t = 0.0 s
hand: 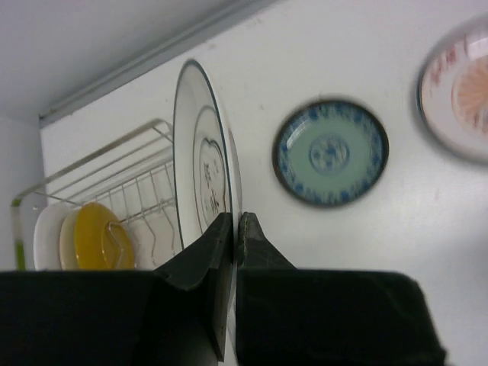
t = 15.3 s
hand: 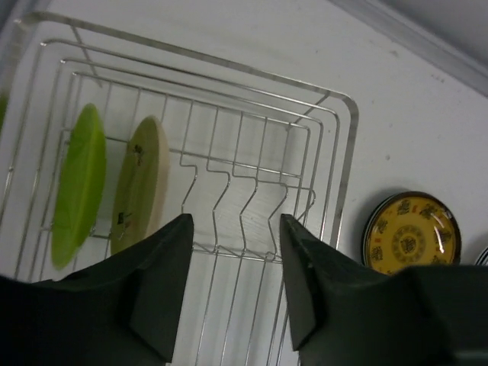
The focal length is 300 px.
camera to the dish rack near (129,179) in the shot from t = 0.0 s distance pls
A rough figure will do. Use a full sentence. The dish rack near (129,179) in the shot from t = 0.0 s sits 52 centimetres from the camera.
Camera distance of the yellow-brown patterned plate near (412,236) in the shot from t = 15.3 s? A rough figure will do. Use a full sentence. The distance between the camera and the yellow-brown patterned plate near (412,236) in the shot from t = 15.3 s comes out to 41 centimetres.
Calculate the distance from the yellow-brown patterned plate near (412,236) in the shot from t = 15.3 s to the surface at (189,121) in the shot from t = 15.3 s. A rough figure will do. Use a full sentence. Between the yellow-brown patterned plate near (412,236) in the shot from t = 15.3 s and the surface at (189,121) in the shot from t = 15.3 s, the distance is 34 centimetres.
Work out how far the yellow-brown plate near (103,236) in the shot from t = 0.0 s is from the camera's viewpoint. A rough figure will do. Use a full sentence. From where the picture was taken, the yellow-brown plate near (103,236) in the shot from t = 0.0 s is about 38 centimetres away.
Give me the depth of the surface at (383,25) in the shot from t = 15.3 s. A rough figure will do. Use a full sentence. The estimated depth of the surface at (383,25) in the shot from t = 15.3 s from the camera is 43 centimetres.
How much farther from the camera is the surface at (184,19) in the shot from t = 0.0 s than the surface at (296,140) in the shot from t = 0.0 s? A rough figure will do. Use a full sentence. The offset in depth of the surface at (184,19) in the shot from t = 0.0 s relative to the surface at (296,140) in the shot from t = 0.0 s is 12 centimetres.
